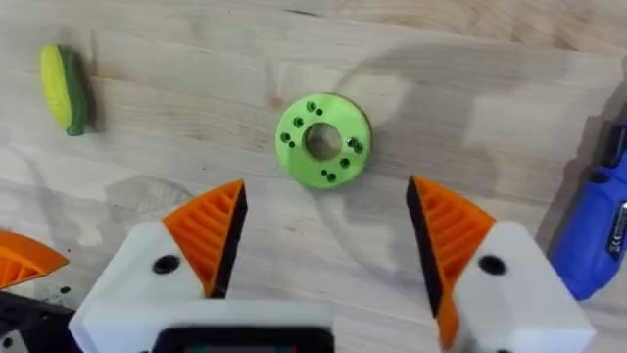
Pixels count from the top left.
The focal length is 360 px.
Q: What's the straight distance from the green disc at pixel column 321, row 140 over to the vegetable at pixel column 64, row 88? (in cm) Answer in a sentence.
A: The real-world distance between the green disc at pixel column 321, row 140 and the vegetable at pixel column 64, row 88 is approximately 25.9 cm.
